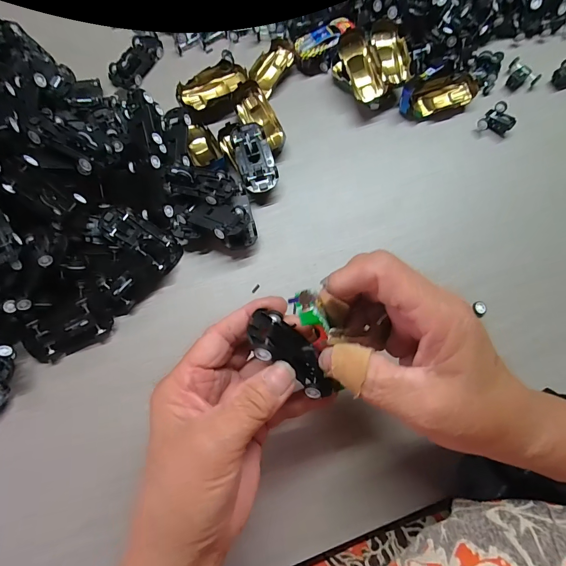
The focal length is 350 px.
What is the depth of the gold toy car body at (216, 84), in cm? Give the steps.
Endpoints: (180, 103), (243, 67)
Actual size ≈ 6.9 cm
Apparent size = √((243 - 180)² + (103 - 67)²) = 73 px
Distance = focal length × actual size / apparent size = 350 × 6.9 / 73 = 33.1 cm
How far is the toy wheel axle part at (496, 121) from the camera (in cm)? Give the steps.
Endpoints: (478, 131), (506, 103)
Actual size ≈ 3.8 cm
Apparent size = √((506 - 478)² + (131 - 103)²) = 40 px
Distance = focal length × actual size / apparent size = 350 × 3.8 / 40 = 33.2 cm
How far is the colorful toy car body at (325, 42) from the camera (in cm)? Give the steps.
Endpoints: (342, 17), (307, 76)
Actual size ≈ 6.7 cm
Apparent size = √((342 - 307)² + (76 - 17)²) = 69 px
Distance = focal length × actual size / apparent size = 350 × 6.7 / 69 = 34.0 cm
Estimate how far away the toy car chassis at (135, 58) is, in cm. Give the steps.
Endpoints: (157, 37), (114, 86)
Actual size ≈ 6.4 cm
Apparent size = √((157 - 114)² + (86 - 37)²) = 65 px
Distance = focal length × actual size / apparent size = 350 × 6.4 / 65 = 34.5 cm
